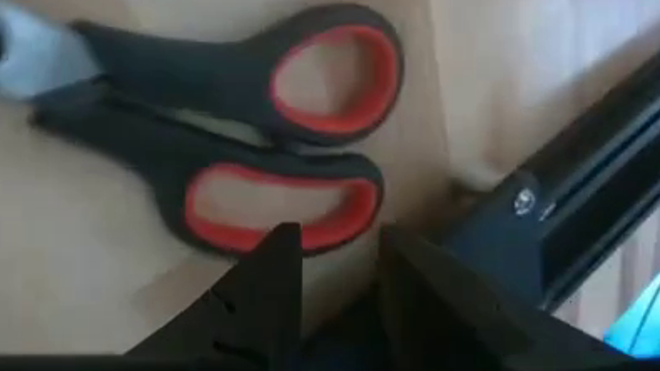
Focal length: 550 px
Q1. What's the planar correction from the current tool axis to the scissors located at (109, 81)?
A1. Left: 0.052 meters / up: 0.027 meters

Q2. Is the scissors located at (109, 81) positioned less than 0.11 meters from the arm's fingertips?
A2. Yes

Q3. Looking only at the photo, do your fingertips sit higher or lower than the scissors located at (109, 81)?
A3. Lower

